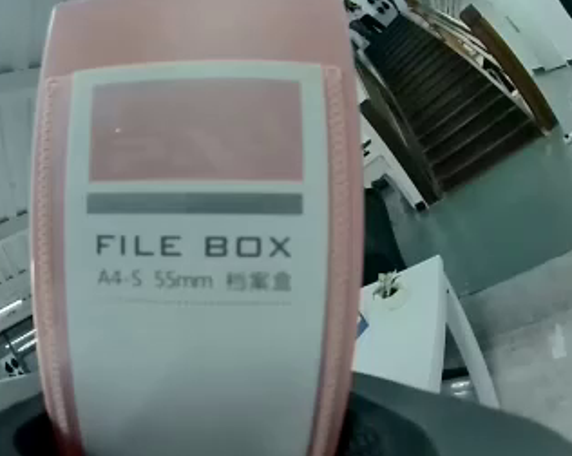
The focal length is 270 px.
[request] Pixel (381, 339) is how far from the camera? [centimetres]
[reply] roughly 64.9 cm
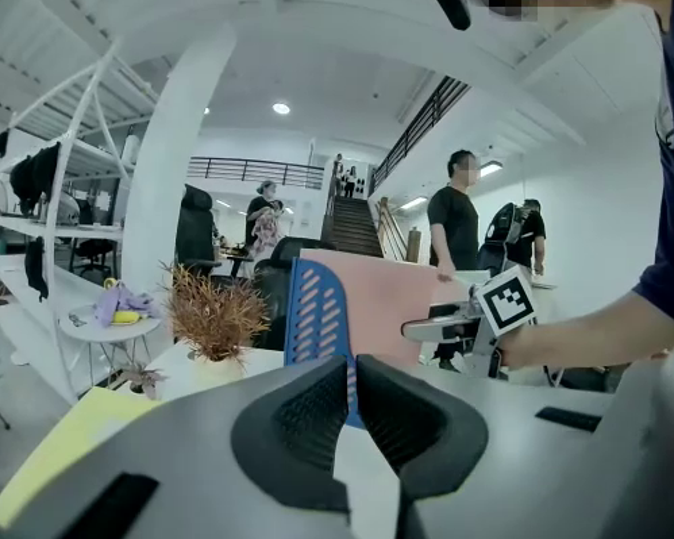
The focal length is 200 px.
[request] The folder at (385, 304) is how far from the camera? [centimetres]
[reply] roughly 31.2 cm
